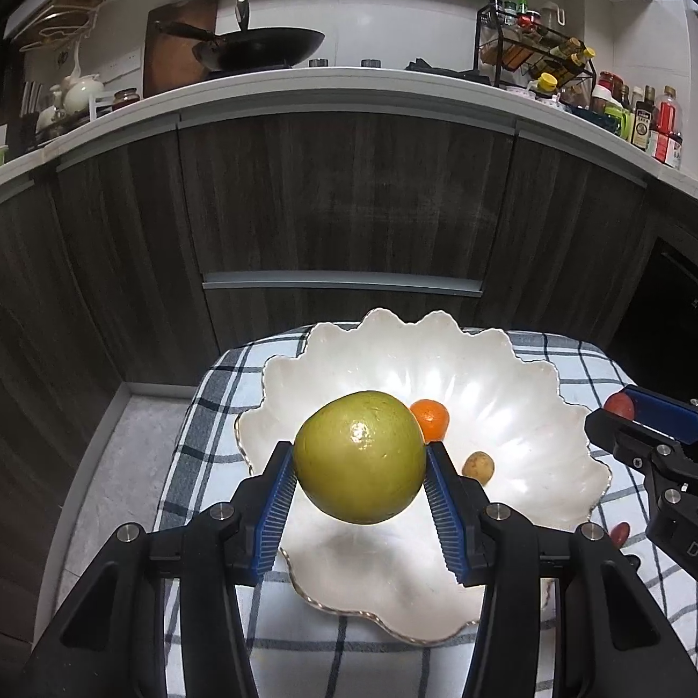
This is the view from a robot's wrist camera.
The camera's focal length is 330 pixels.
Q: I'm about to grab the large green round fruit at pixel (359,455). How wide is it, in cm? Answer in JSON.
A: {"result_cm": 4.4}
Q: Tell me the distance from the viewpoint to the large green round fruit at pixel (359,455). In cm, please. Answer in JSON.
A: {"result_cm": 9.7}
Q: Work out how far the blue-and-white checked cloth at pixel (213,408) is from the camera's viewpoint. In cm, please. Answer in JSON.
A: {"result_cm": 29.7}
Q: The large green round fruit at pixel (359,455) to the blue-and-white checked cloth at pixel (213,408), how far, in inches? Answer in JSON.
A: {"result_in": 9.7}
